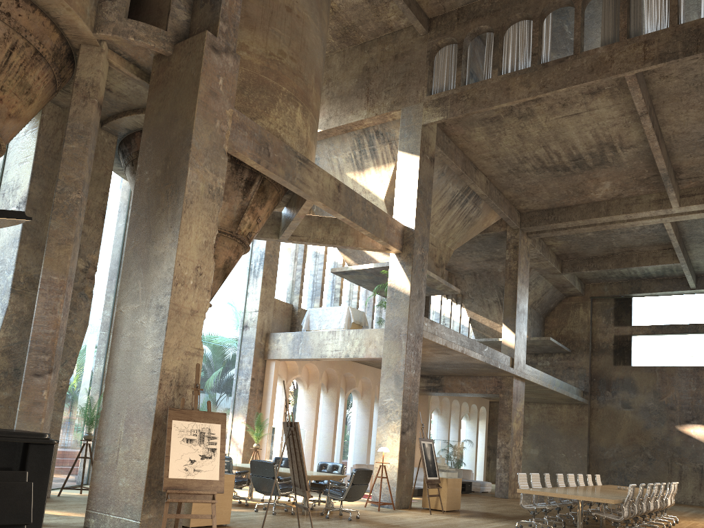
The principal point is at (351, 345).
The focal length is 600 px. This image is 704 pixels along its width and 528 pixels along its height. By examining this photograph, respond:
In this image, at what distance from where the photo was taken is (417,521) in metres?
11.0

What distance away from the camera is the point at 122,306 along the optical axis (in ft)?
25.8

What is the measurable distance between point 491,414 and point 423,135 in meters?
17.8

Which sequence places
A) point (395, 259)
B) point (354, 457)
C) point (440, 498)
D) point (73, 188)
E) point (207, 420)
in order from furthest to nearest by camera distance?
point (354, 457), point (395, 259), point (440, 498), point (73, 188), point (207, 420)

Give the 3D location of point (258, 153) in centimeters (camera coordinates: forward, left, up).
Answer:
(995, 153, 316)

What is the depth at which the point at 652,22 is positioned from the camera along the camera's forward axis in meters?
11.9

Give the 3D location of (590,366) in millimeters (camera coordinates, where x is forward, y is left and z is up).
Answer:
(27110, -10689, -915)

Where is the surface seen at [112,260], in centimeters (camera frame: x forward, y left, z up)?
(3963, 1572, 561)

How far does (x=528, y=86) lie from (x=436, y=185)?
471 cm

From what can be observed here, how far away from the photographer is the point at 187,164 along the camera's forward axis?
25.0ft

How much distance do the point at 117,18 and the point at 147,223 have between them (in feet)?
9.09

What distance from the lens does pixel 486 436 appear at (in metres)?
28.0

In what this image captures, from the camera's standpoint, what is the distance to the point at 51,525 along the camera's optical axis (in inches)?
293

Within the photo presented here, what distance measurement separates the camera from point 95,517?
24.3 feet

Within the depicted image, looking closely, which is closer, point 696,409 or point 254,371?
point 254,371

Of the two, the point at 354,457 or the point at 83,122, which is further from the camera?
the point at 354,457

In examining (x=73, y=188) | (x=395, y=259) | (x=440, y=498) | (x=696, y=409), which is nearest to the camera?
(x=73, y=188)

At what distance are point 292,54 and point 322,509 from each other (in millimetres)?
8461

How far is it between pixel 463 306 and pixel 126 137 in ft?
62.3

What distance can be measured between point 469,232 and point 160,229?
1376 cm

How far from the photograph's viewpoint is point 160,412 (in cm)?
718

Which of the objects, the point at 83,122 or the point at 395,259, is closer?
the point at 83,122

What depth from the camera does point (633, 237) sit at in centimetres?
2156
